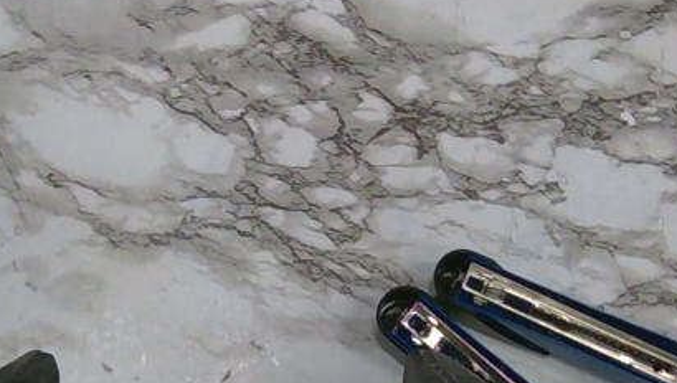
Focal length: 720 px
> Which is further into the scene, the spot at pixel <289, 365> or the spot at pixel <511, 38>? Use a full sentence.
Between the spot at pixel <289, 365> and the spot at pixel <511, 38>, the more distant from the lens is the spot at pixel <511, 38>.
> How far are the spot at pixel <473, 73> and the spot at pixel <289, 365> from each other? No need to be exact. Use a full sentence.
Between the spot at pixel <473, 73> and the spot at pixel <289, 365>, the distance is 18 centimetres.
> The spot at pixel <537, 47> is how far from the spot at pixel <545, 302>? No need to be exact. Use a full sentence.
The real-world distance between the spot at pixel <545, 302> and the spot at pixel <537, 47> is approximately 14 centimetres.
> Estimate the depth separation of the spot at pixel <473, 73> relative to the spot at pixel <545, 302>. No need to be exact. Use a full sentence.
Relative to the camera, the spot at pixel <473, 73> is deeper than the spot at pixel <545, 302> by 6 centimetres.
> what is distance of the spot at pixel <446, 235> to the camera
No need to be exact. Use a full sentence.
The spot at pixel <446, 235> appears at a camera distance of 36 centimetres.
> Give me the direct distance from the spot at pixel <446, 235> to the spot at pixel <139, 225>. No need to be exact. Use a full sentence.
The distance separating the spot at pixel <446, 235> and the spot at pixel <139, 225> is roughly 15 centimetres.
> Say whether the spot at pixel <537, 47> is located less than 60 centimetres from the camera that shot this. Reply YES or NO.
YES
